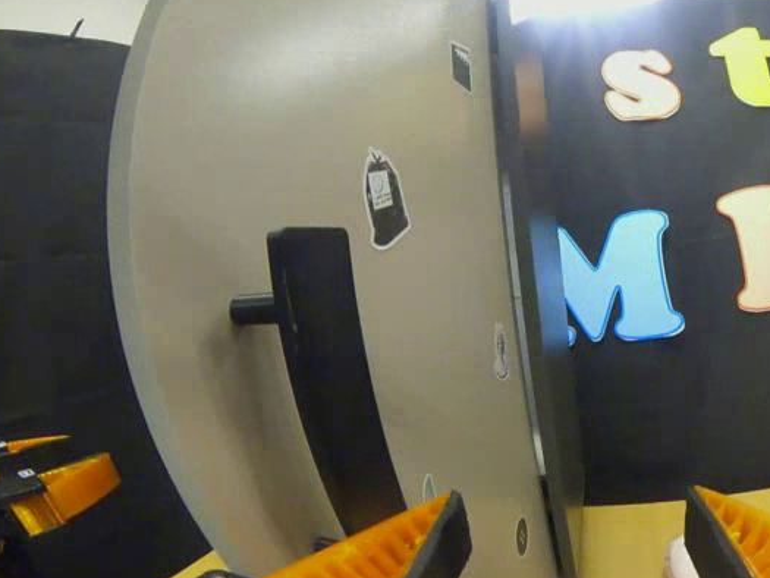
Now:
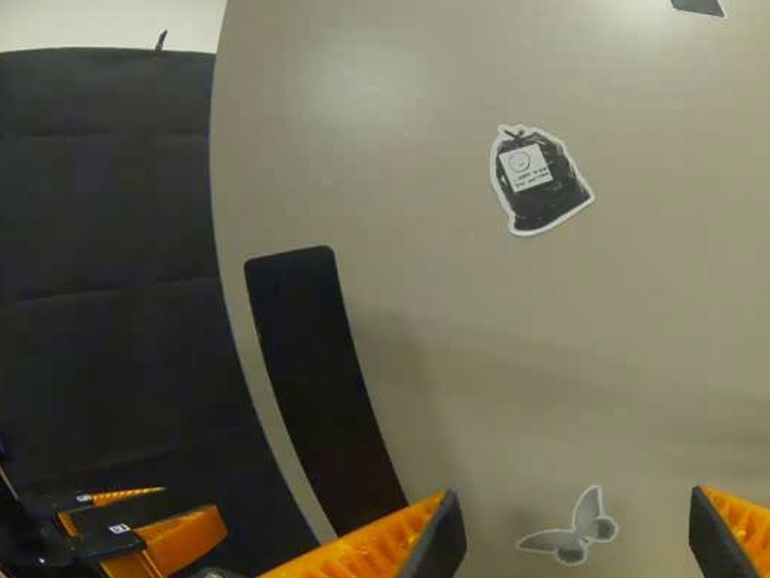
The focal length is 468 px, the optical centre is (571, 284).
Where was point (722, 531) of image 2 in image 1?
on the gripper
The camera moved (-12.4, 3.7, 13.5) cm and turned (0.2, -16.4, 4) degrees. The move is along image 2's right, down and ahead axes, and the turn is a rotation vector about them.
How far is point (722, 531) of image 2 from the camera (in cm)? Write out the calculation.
Match in image 1: it moves with the camera, so can't triangulate
Estimated depth ≈ 11.3 cm
